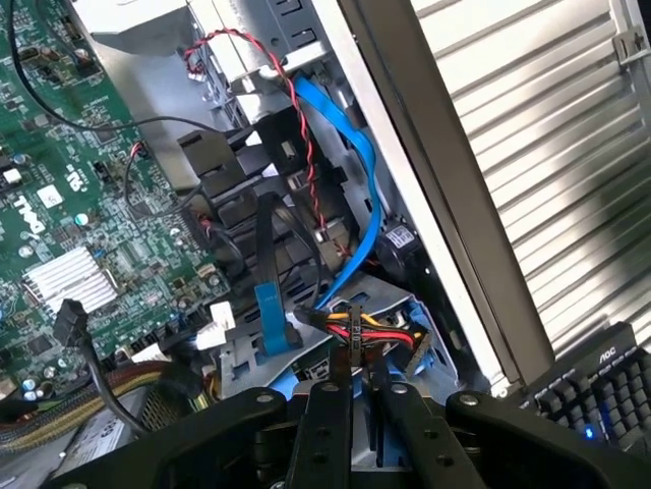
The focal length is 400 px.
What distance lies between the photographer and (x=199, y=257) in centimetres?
31.4

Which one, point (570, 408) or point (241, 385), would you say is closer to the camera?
point (241, 385)

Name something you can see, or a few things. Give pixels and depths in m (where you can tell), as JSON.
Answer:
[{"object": "case wall", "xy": [449, 213], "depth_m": 0.195}, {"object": "disk", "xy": [317, 367], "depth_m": 0.204}, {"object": "blue data cable", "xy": [369, 165]}, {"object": "keyboard", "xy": [611, 393], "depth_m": 0.417}]

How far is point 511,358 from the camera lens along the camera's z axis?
214 millimetres

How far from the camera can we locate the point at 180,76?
1.003ft

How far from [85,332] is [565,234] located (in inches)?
17.88

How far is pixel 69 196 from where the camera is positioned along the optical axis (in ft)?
0.934

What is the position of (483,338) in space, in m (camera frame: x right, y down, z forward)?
(0.083, 0.047, 0.209)

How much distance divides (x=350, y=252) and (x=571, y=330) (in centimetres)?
33.4

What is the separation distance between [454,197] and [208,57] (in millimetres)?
177

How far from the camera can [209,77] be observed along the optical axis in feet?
0.963

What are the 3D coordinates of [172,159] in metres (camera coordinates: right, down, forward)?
(-0.118, -0.069, 0.309)

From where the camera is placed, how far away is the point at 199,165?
0.775ft

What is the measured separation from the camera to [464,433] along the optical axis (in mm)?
97

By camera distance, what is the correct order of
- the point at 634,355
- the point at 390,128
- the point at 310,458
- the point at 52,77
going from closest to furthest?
the point at 310,458, the point at 390,128, the point at 52,77, the point at 634,355

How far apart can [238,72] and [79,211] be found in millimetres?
186

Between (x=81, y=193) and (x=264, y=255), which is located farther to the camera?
(x=81, y=193)

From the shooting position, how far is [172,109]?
307 millimetres
